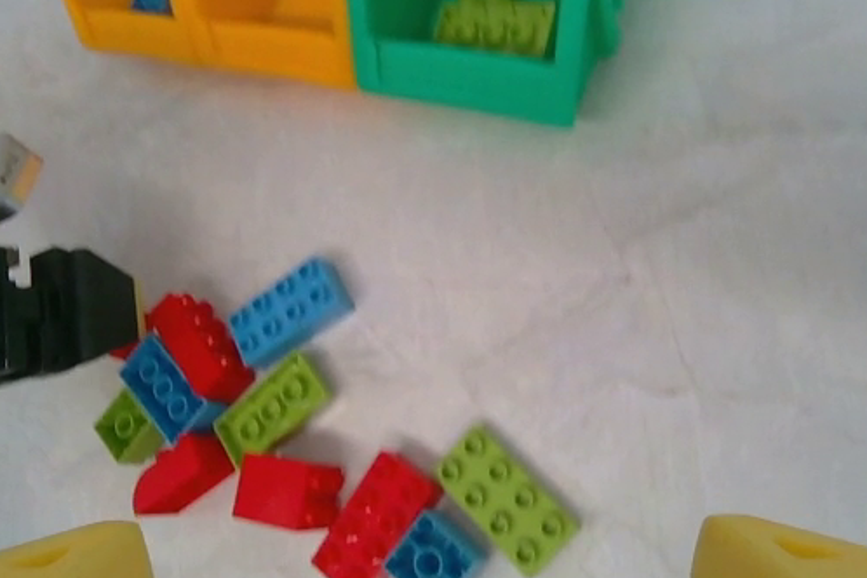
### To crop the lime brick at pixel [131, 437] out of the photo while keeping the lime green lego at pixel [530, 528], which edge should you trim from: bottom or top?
top

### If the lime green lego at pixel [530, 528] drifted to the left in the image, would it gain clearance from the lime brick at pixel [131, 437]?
no

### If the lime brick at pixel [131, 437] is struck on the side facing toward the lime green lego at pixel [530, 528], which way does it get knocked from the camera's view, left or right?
left

